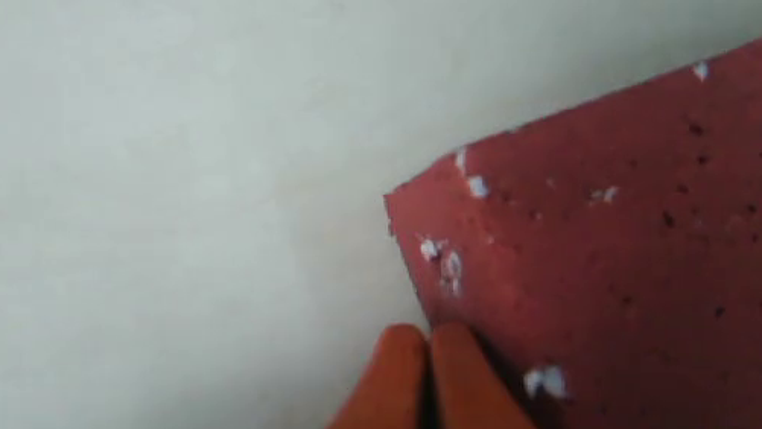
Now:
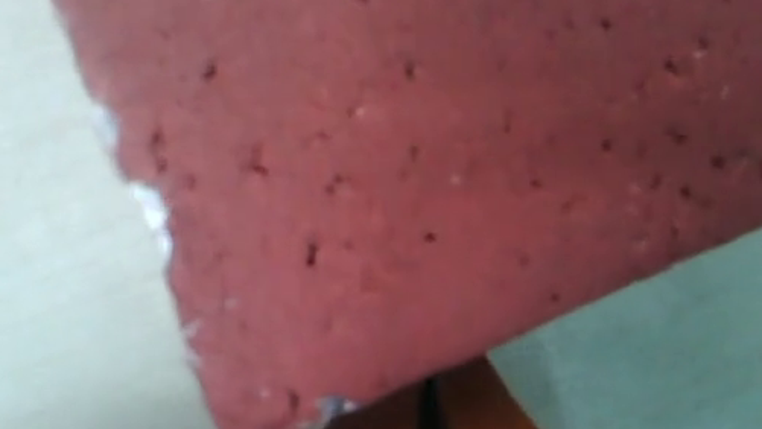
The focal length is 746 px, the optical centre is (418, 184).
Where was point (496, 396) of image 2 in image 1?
on the gripper
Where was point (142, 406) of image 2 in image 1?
out of view
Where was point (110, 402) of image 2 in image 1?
out of view
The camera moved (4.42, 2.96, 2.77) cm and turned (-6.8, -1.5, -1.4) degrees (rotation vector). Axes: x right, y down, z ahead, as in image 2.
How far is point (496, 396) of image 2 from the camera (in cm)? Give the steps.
In image 1: it moves with the camera, so can't triangulate
Depth ≈ 9.2 cm
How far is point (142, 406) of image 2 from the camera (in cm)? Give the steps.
In image 1: out of view, so can't triangulate
Depth ≈ 11.7 cm
